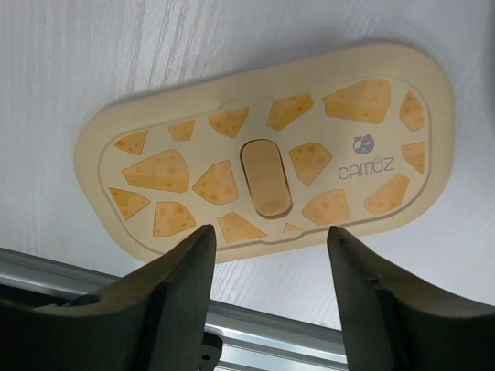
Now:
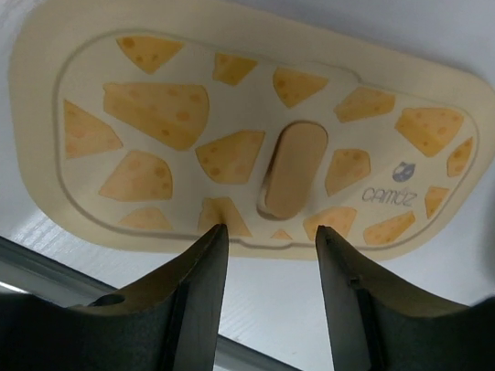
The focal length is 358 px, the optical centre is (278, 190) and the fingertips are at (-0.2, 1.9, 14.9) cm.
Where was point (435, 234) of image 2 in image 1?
[445, 183]
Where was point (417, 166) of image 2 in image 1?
[373, 135]
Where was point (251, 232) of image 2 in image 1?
[265, 232]
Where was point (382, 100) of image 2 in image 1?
[300, 101]
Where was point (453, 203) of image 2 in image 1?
[439, 151]
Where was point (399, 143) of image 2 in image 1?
[340, 125]
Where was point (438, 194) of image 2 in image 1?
[416, 149]
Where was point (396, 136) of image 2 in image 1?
[333, 120]
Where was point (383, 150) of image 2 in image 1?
[330, 135]
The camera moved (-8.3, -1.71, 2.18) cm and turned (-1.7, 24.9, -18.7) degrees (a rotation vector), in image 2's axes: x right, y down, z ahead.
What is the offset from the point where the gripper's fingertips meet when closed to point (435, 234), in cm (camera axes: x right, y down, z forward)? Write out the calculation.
Match in image 1: (445, 183)
Lens distortion: small
With the camera's turn undone = (445, 183) rotated by (1.7, -24.9, 18.7) degrees = (277, 198)
Parallax in x = 277 - 435 = -158 px
Pixels from centre = 277 - 278 = -1 px
Depth = (focal length * move right - pixels from centre * move ahead) / parallax = (358 * (-8.3) - (-1) * 2.18) / (-158) = (-2971.4 - (-2.18)) / (-158) = -2969.22 / (-158) = 18.8 cm
Right of the camera = (x - centre x) * depth / focal length = (435 - 278) * 18.8 / 358 = 8.2 cm
Down from the camera = (y - centre y) * depth / focal length = (234 - 190) * 18.8 / 358 = 2.3 cm
From the fingertips = (right, down, depth) - fingertips = (8.2, 2.3, 18.8) - (-0.2, 1.9, 14.9) = (8.4, 0.4, 3.9) cm
Between the fingers? no
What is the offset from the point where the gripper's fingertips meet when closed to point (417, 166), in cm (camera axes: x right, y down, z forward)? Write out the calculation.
Match in image 1: (373, 135)
Lens distortion: small
With the camera's turn undone = (373, 135) rotated by (1.7, -24.9, 18.7) degrees = (232, 133)
Parallax in x = 232 - 417 = -185 px
Pixels from centre = 232 - 278 = -46 px
Depth = (focal length * move right - pixels from centre * move ahead) / parallax = (358 * (-8.3) - (-46) * 2.18) / (-185) = (-2971.4 - (-100.28)) / (-185) = -2871.12 / (-185) = 15.5 cm
Right of the camera = (x - centre x) * depth / focal length = (417 - 278) * 15.5 / 358 = 6.0 cm
Down from the camera = (y - centre y) * depth / focal length = (166 - 190) * 15.5 / 358 = -1.0 cm
From the fingertips = (right, down, depth) - fingertips = (6.0, -1.0, 15.5) - (-0.2, 1.9, 14.9) = (6.2, -2.9, 0.6) cm
Between the fingers? no
